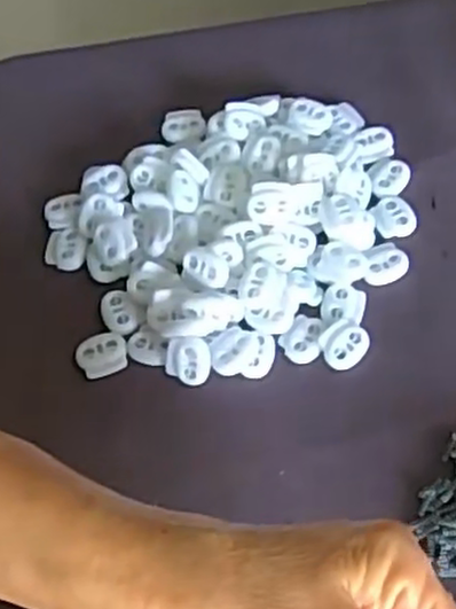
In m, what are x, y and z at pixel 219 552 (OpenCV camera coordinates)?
(-0.002, 0.064, 0.205)

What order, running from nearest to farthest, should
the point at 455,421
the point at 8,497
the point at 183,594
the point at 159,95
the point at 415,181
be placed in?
the point at 183,594
the point at 8,497
the point at 455,421
the point at 415,181
the point at 159,95

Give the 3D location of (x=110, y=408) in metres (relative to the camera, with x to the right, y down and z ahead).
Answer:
(-0.050, 0.045, 0.354)

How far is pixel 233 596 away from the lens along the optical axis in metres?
0.197

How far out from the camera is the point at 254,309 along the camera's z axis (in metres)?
0.351

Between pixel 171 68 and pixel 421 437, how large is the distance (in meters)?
0.241

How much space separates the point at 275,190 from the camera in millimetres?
368

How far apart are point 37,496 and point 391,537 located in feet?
0.325

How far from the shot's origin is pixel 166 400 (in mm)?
352

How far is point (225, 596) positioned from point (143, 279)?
0.190 meters

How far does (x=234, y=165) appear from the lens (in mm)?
391

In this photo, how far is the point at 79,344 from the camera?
1.189ft

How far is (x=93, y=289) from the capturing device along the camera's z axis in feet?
1.248

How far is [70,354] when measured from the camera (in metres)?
0.363

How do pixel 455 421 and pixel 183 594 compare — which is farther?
pixel 455 421

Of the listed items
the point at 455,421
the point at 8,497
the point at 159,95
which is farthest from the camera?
the point at 159,95

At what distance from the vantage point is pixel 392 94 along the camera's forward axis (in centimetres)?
41.4

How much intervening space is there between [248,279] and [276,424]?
2.55 inches

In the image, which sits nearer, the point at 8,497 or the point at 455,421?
the point at 8,497

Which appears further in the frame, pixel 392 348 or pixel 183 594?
pixel 392 348

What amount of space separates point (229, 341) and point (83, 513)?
0.141 metres

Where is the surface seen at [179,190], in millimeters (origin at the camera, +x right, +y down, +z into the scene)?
(-22, -53, 385)

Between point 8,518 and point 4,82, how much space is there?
0.292 m
